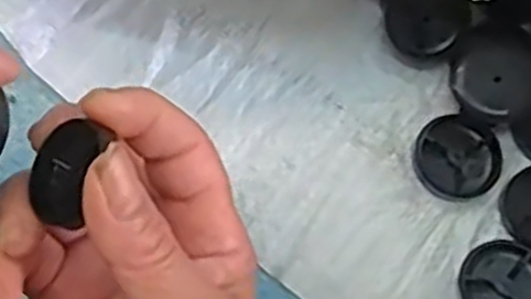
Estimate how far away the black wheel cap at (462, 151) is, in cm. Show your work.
Endpoints: (412, 156), (502, 157)
True span: about 3.5 cm
Apparent span = sqrt((502 - 412)^2 + (157 - 156)^2) = 90 px
Focal length: about 850 px
Distance = focal length * true span / apparent span = 850 * 3.5 / 90 = 33.1 cm
